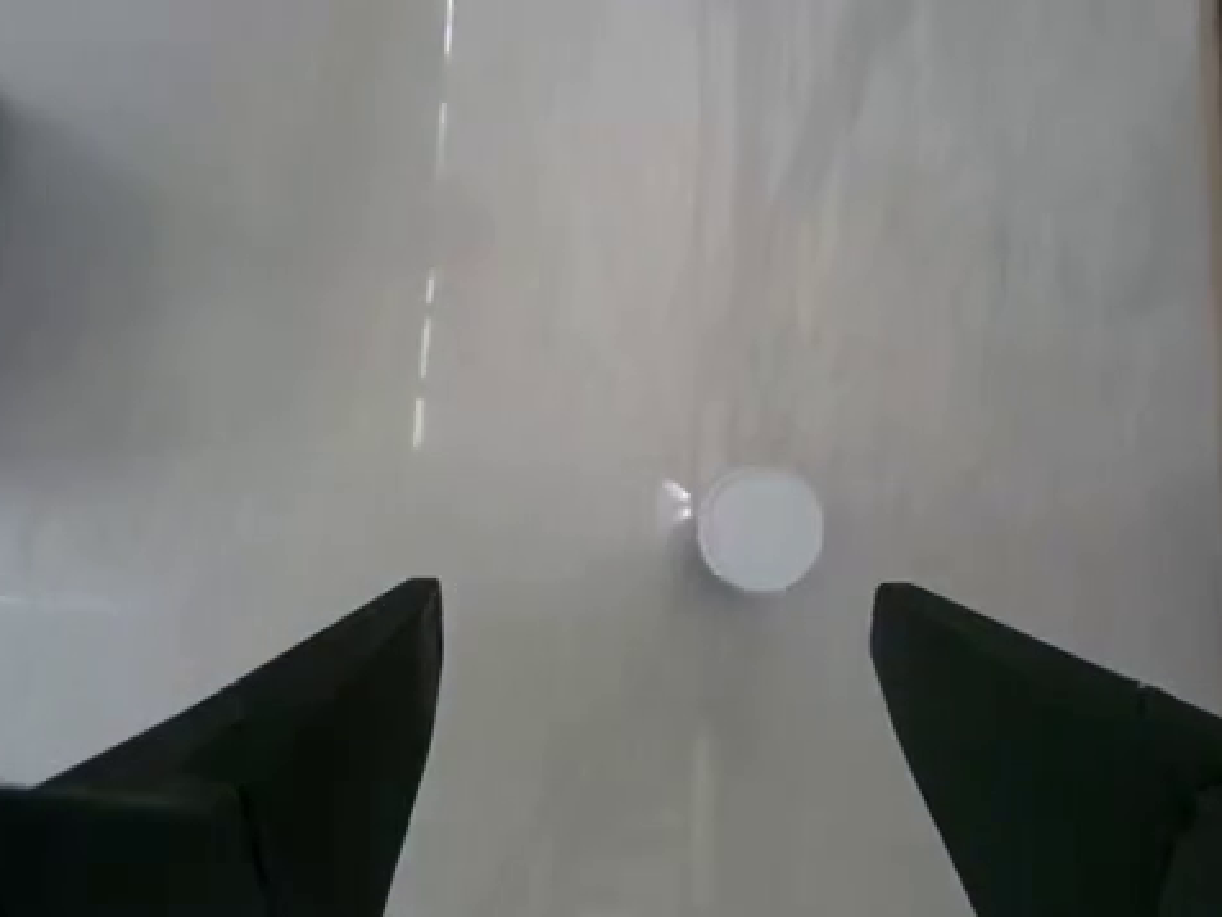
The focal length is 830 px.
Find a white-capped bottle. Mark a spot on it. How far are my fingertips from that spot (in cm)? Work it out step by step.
Where the fingertips would meet: at (664, 615), depth ≈ 11.0 cm
White-capped bottle: at (758, 530), depth ≈ 19.0 cm
Ahead = object depth - fingertip depth = 19.0 - 11.0 = 8.0 cm
Right of the fingertips ≈ 2.9 cm
Down from the fingertips ≈ -0.5 cm
Straight-line distance = √(ahead² + right² + down²) = √(8.0² + 2.9² + (-0.5)²) = 8.5 cm
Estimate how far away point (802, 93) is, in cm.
26.1
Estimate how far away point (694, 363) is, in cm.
25.1
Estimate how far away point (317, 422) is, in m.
0.250
